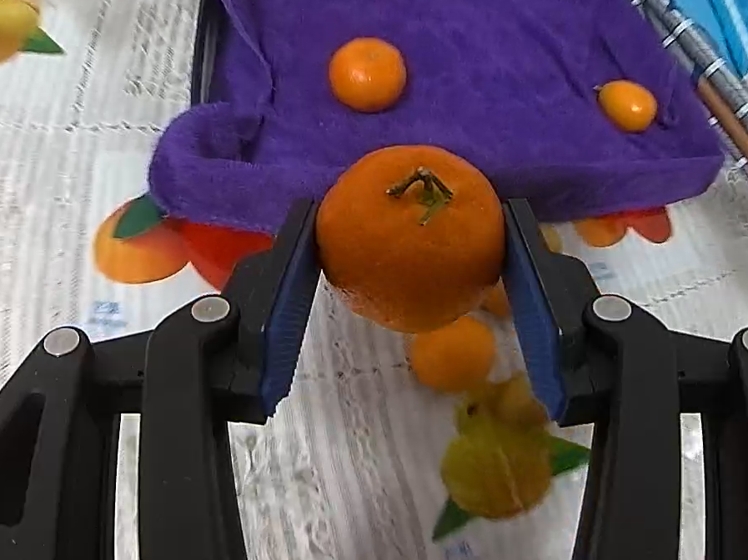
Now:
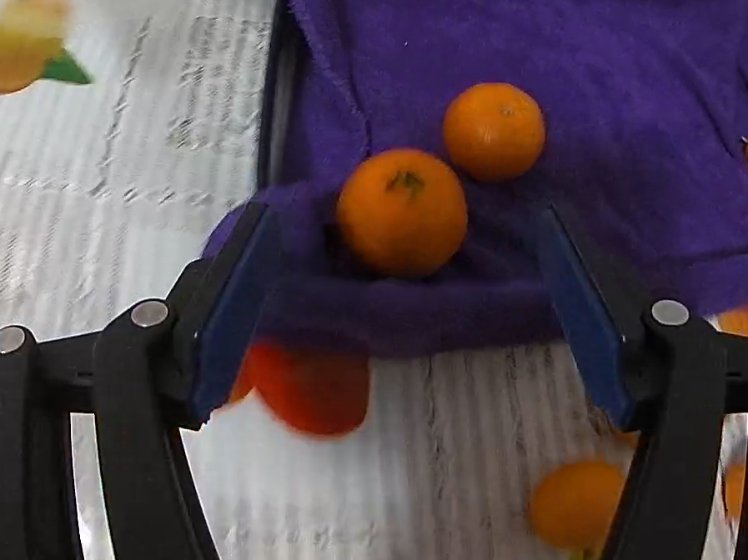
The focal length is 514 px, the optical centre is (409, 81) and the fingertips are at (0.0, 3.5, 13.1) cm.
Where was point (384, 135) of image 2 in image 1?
[286, 82]
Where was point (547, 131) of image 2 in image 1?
[415, 79]
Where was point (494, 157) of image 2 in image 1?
[368, 95]
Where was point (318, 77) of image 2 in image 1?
[236, 41]
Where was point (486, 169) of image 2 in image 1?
[362, 103]
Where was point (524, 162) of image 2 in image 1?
[391, 98]
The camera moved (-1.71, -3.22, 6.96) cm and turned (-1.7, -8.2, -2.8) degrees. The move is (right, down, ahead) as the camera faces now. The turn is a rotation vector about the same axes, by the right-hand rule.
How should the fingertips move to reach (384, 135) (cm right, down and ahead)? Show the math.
In image 1: (286, 82)
Lens distortion: small
Corrected for the turn = (286, 82) rotated by (1.7, 8.2, 2.8) degrees = (362, 63)
Shift in y = 63 − 135 = -72 px
Pixels from centre = 63 − 81 = -18 px
Depth = (focal length × move down − pixels from centre × move ahead) ÷ shift = (514 × (-3.22) − (-18) × 6.96) ÷ (-72) = (-1655.08 − (-125.28)) ÷ (-72) = -1529.8 ÷ (-72) = 21.2 cm
Right of the camera = (x − centre x) × depth ÷ focal length = (384 − 409) × 21.2 ÷ 514 = -1.0 cm
Down from the camera = (y − centre y) × depth ÷ focal length = (135 − 81) × 21.2 ÷ 514 = 2.2 cm
Offset = (right, down, depth) − fingertips = (-1.0, 2.2, 21.2) − (0.0, 3.5, 13.1) = (-1.0, -1.3, 8.1) cm
Between the fingers? no
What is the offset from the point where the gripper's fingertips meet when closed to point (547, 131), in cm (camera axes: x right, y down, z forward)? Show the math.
In image 1: (415, 79)
Lens distortion: small
Corrected for the turn = (415, 79) rotated by (1.7, 8.2, 2.8) degrees = (490, 66)
Shift in y = 66 − 131 = -65 px
Pixels from centre = 66 − 81 = -15 px
Depth = (focal length × move down − pixels from centre × move ahead) ÷ shift = (514 × (-3.22) − (-15) × 6.96) ÷ (-65) = (-1655.08 − (-104.4)) ÷ (-65) = -1550.68 ÷ (-65) = 23.9 cm
Right of the camera ≈ 6.7 cm
Down from the camera ≈ 2.4 cm
Offset = (right, down, depth) − fingertips = (6.7, 2.4, 23.9) − (0.0, 3.5, 13.1) = (6.7, -1.1, 10.8) cm
Between the fingers? no
